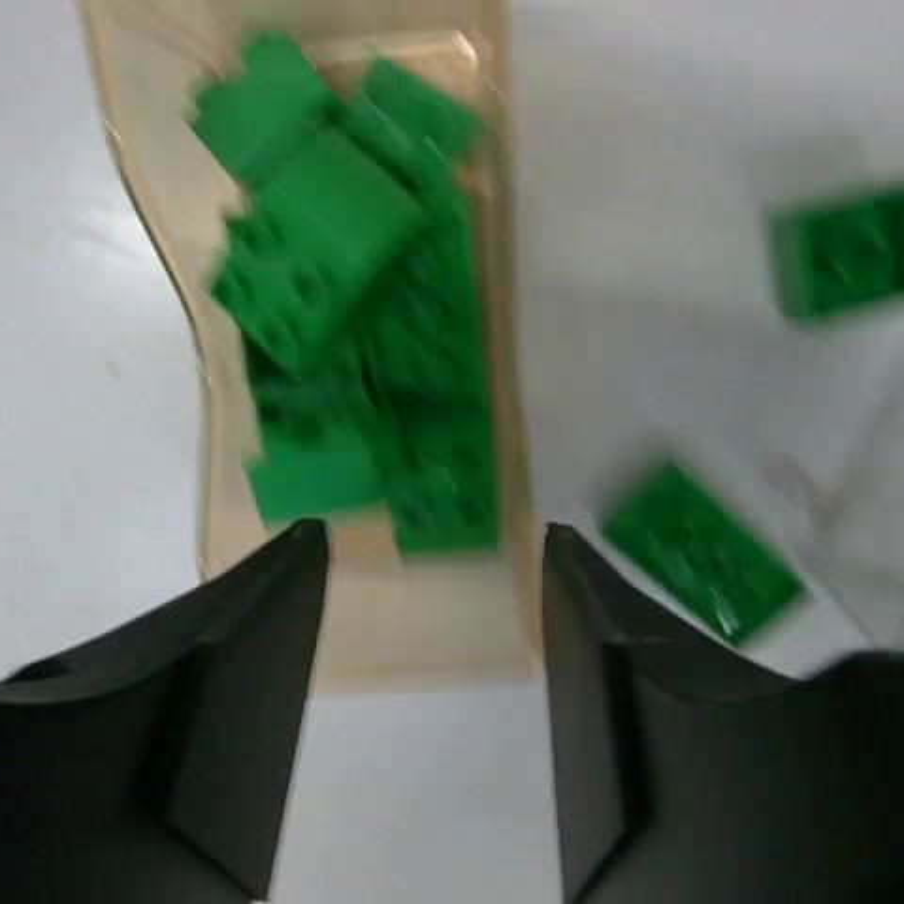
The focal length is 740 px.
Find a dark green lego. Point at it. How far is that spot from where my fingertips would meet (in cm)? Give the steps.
Where the fingertips would meet: pixel (421, 541), depth ≈ 14.9 cm
Dark green lego: pixel (253, 117), depth ≈ 17.0 cm
Ahead = object depth − fingertip depth = 17.0 − 14.9 = 2.1 cm
Right of the fingertips ≈ -4.0 cm
Down from the fingertips ≈ -9.6 cm
Total distance = √(ahead² + right² + down²) = √(2.1² + (-4.0)² + (-9.6)²) = 10.6 cm
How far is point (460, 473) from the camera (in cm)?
20.9
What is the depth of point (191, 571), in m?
0.249
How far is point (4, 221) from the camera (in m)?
0.216
